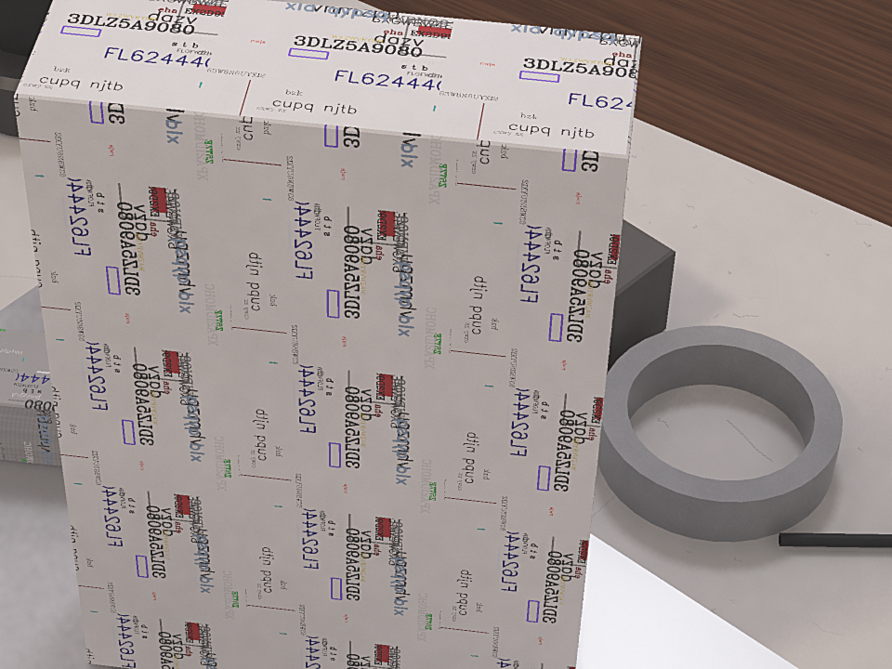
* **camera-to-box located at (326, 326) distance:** 75 centimetres
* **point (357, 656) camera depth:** 87 centimetres
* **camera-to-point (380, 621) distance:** 85 centimetres
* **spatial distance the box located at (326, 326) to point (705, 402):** 29 centimetres
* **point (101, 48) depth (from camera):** 72 centimetres
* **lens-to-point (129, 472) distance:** 81 centimetres
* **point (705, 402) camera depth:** 100 centimetres
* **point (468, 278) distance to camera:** 73 centimetres
